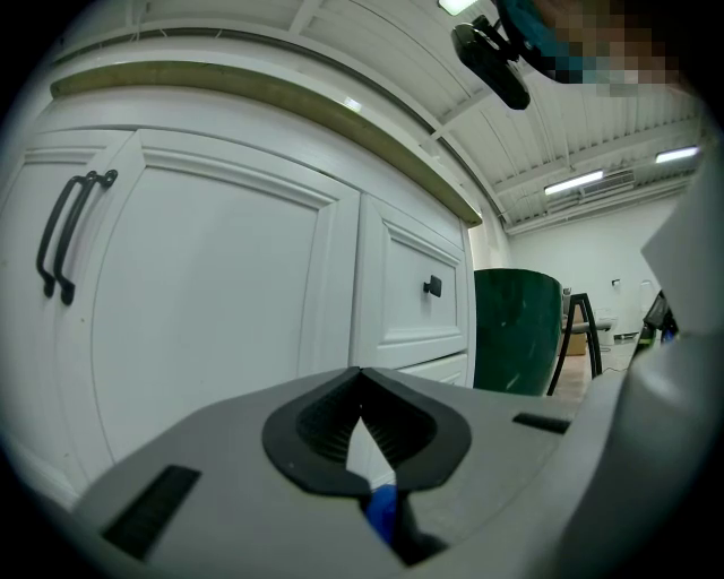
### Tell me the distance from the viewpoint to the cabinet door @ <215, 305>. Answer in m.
0.114

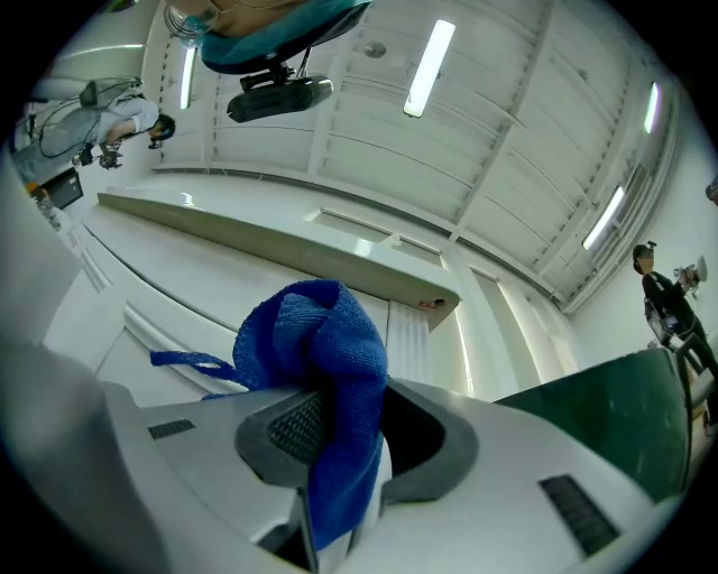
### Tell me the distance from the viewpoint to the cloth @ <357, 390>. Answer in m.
0.088

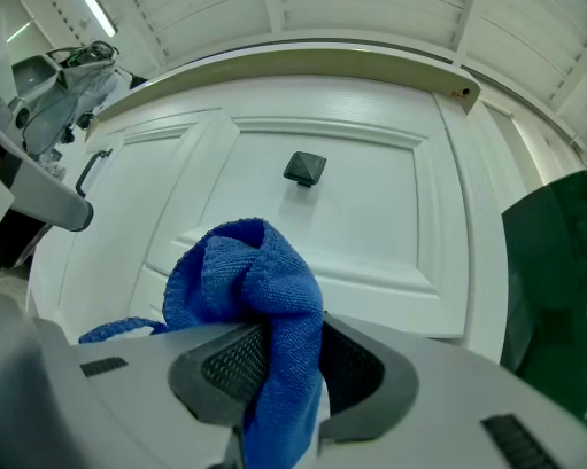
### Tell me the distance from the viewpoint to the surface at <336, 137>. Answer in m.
0.166

